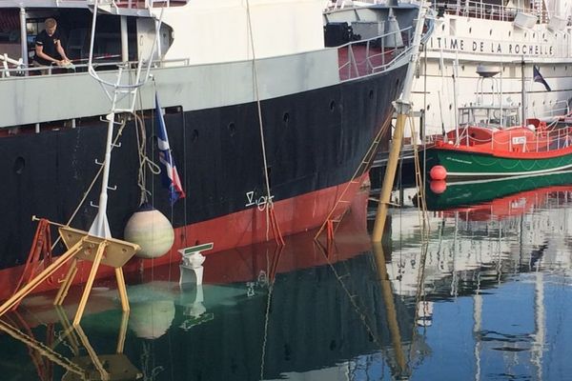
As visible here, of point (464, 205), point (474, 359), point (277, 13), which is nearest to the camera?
point (474, 359)

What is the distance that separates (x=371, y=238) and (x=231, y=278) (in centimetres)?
476

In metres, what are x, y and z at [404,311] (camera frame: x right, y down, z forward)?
(1.63, 1.67, 14.58)

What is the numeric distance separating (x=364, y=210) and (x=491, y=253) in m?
5.07

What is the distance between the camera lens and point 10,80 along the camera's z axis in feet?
46.7

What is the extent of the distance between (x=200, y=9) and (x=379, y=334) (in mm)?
7124

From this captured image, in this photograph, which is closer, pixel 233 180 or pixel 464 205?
pixel 233 180

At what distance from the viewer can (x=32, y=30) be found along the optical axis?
56.3 ft

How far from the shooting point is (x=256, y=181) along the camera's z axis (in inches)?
730

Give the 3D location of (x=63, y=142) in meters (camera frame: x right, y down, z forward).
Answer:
(-3.15, -0.68, 15.02)

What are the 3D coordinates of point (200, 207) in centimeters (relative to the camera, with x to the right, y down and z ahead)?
(-140, 27, 1741)

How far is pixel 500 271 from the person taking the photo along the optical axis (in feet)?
57.3

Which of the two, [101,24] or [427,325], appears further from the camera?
[101,24]

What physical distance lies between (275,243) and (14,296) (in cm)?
678

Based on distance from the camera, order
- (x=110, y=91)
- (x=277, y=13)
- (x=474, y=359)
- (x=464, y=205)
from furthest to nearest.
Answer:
(x=464, y=205) → (x=277, y=13) → (x=110, y=91) → (x=474, y=359)

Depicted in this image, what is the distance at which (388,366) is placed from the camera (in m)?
12.1

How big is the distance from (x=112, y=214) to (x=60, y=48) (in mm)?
2628

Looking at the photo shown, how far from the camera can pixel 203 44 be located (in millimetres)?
17938

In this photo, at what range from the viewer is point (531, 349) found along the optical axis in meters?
12.4

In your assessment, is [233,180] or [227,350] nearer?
[227,350]

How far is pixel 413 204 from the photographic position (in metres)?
27.0

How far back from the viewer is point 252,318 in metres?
14.2

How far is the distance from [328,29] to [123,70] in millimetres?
8835
